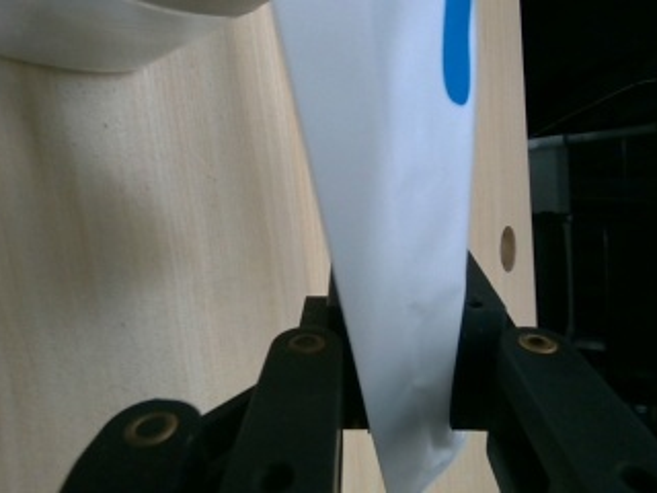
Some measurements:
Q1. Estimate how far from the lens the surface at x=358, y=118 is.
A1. Roughly 58 millimetres

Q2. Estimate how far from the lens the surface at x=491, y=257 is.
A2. Roughly 431 millimetres

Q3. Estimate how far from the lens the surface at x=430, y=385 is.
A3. Roughly 78 millimetres

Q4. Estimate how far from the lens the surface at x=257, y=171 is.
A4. Roughly 215 millimetres

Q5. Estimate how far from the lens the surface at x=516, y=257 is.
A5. Roughly 484 millimetres

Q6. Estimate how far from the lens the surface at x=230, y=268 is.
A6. Roughly 205 millimetres

